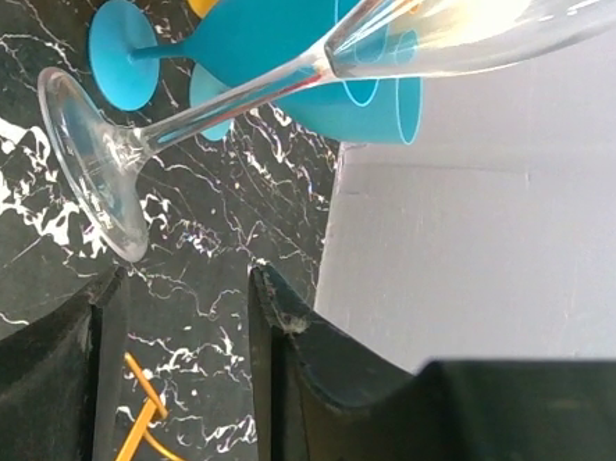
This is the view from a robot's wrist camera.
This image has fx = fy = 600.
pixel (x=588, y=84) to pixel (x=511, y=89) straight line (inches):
3
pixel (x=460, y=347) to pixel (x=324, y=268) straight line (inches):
7
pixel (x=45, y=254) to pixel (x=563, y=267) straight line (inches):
23
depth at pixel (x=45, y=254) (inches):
13
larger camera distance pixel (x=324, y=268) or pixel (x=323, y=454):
pixel (x=324, y=268)
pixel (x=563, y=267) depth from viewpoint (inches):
28
